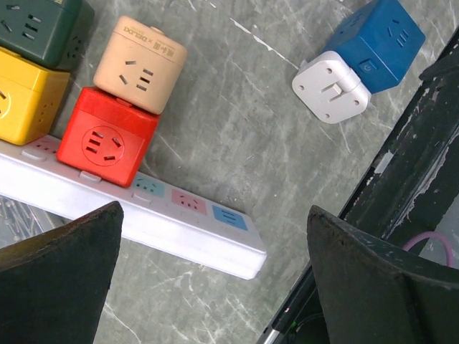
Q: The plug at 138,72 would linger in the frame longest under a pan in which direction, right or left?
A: Left
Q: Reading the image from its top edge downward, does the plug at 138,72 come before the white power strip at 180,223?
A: Yes
